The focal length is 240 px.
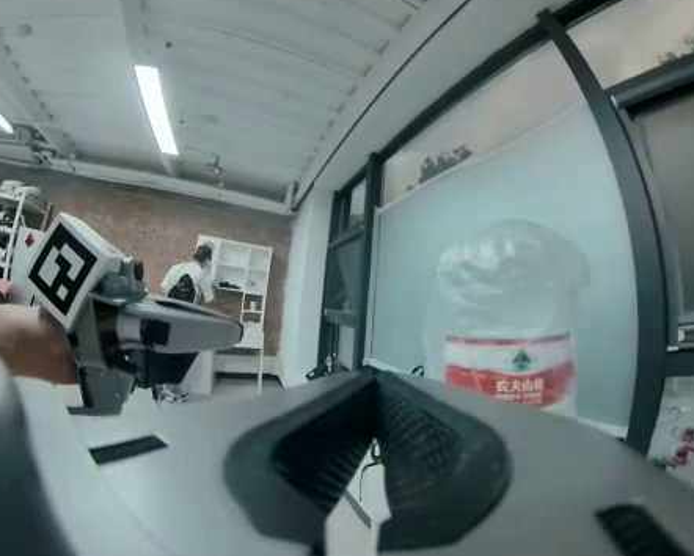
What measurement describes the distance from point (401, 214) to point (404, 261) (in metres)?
0.369

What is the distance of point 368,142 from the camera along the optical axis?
1.906 metres

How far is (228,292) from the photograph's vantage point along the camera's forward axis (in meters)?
3.119

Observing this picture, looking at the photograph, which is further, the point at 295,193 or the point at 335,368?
the point at 295,193

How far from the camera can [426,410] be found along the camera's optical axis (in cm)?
7.1

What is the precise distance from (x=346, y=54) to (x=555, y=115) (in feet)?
4.764

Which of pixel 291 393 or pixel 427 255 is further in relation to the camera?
pixel 427 255

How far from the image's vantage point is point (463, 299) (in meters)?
0.309

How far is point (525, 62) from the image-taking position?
0.714m

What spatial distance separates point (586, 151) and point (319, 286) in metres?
2.595

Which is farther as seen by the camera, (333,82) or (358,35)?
(333,82)

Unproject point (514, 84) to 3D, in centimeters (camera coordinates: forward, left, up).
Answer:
(79.6, -83.3, 99.6)

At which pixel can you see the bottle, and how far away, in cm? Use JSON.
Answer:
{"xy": [511, 322], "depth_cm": 26.2}

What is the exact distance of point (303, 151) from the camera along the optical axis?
2529 millimetres

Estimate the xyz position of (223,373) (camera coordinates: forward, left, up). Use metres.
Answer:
(3.083, 1.713, -1.315)

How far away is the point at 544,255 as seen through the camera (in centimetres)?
25.5

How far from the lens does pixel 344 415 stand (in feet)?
0.283

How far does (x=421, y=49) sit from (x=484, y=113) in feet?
1.800
